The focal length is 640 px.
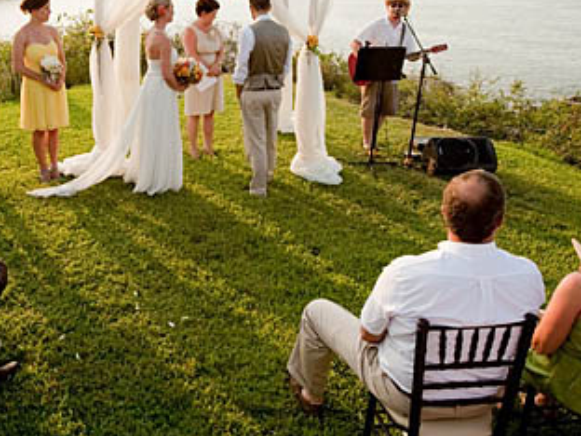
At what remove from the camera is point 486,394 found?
9.67ft

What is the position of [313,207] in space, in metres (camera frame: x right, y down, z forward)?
(0.22, -0.12, 6.79)

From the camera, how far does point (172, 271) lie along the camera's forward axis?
5.19m

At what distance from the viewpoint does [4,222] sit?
5836 mm

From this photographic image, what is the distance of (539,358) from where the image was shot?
328cm

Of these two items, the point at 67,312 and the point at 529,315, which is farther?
the point at 67,312

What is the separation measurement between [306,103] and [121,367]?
4750 mm

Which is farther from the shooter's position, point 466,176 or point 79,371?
point 79,371

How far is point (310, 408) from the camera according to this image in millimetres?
3655

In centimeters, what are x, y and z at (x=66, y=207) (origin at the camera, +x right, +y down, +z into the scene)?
(-230, -10, 633)

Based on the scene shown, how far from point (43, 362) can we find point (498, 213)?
109 inches

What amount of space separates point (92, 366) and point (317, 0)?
5565 millimetres

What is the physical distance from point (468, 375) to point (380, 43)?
6060 millimetres

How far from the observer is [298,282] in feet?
17.0

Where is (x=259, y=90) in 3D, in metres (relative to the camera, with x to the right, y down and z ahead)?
(-0.34, -1.38, 6.84)

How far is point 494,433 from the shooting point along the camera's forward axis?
302cm

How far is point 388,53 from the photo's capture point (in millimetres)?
7860

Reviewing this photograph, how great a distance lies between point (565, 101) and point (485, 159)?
192 inches

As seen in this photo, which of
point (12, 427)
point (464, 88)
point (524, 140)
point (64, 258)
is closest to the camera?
point (12, 427)

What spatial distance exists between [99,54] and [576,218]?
557cm

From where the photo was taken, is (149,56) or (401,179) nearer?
(149,56)

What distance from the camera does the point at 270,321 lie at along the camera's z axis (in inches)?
181

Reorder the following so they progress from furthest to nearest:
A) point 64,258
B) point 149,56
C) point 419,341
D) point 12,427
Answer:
point 149,56, point 64,258, point 12,427, point 419,341
